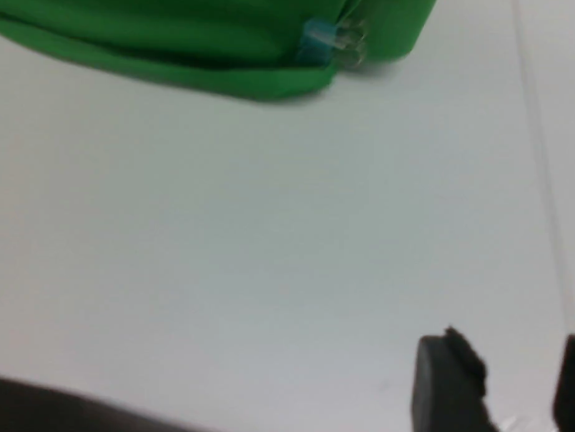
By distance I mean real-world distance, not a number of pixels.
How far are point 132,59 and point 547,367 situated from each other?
0.978 ft

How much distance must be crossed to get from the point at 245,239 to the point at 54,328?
104 mm

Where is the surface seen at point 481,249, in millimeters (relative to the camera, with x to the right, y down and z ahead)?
(119, 20, 346)

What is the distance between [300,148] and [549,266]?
172mm

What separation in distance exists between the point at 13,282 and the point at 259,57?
0.598 ft

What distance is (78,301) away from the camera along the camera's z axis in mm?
276

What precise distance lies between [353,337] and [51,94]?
214 mm

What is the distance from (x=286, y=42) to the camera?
1.084 feet

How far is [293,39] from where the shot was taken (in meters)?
0.329

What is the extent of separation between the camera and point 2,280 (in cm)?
27.2

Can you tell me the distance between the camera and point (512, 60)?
17.39 inches

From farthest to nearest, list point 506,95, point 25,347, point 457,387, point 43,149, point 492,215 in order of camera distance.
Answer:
point 506,95 → point 492,215 → point 43,149 → point 25,347 → point 457,387

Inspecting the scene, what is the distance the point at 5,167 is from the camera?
0.297 metres

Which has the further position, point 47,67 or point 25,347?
point 47,67

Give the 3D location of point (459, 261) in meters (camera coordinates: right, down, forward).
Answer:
(0.103, 0.027, 0.337)

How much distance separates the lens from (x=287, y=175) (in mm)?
337

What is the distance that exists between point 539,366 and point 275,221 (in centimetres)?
17.0

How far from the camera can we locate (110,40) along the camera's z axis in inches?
13.12

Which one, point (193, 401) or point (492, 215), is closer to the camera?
point (193, 401)

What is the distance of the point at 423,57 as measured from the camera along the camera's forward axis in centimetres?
41.6

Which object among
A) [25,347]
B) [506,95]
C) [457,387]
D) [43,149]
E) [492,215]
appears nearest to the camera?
[457,387]

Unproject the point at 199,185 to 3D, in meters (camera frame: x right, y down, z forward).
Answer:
(-0.049, -0.017, 0.320)
